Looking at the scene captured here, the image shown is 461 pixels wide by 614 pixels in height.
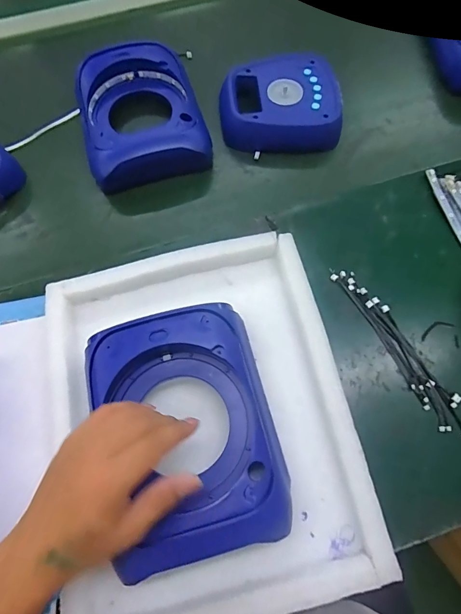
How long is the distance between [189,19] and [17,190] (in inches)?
17.38

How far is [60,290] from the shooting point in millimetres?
426

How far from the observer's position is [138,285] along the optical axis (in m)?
0.45

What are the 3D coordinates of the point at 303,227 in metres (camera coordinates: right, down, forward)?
(0.096, -0.104, 0.494)

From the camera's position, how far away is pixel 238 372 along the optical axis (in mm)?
373

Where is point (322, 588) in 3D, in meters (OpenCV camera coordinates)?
(0.078, 0.239, 0.319)

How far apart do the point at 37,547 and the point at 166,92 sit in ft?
1.89

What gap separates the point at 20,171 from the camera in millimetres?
549

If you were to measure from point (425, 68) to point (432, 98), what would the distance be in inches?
2.36

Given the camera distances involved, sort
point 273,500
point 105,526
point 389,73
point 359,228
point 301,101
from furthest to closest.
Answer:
point 389,73, point 301,101, point 359,228, point 273,500, point 105,526

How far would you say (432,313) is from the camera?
45.3 cm

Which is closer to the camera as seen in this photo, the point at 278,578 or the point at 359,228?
the point at 278,578

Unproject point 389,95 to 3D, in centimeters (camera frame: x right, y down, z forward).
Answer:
(26.0, -34.7, 61.3)

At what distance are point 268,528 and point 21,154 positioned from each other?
1.978 feet

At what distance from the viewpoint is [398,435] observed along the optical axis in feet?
1.31

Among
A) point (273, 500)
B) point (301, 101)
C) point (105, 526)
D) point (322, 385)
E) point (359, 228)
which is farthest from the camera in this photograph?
point (301, 101)

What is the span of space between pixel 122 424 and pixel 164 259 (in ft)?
0.69

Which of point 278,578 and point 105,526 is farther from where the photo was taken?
point 278,578

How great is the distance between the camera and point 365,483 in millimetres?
345

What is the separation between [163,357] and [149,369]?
1.8cm

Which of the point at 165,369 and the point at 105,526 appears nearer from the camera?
the point at 105,526

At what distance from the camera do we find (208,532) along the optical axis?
309mm

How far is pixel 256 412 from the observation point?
13.98 inches
